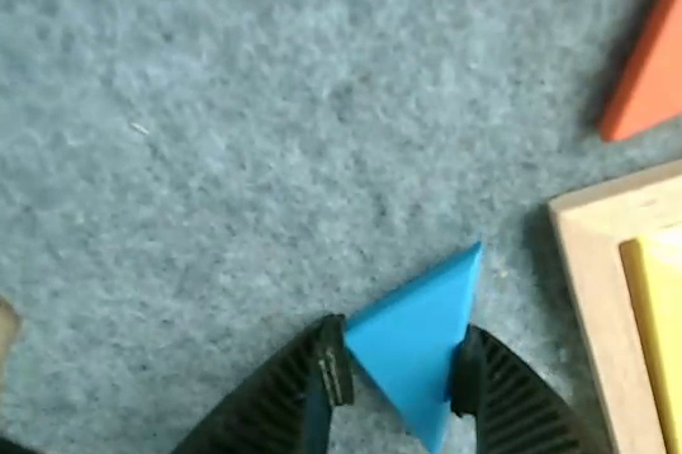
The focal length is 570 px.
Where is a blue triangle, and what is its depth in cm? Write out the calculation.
Pixel: (403, 340)
Edge pixels: (348, 326), (455, 348)
Span in pixels = √((455 − 348)² + (348 − 326)²) = 109 px
Actual span ≈ 2.1 cm
Depth = focal length × actual span / span in pixels = 570 × 2.1 / 109 = 11.0 cm
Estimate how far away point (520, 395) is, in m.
0.10
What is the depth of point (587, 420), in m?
0.13
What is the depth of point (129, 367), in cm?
12.2
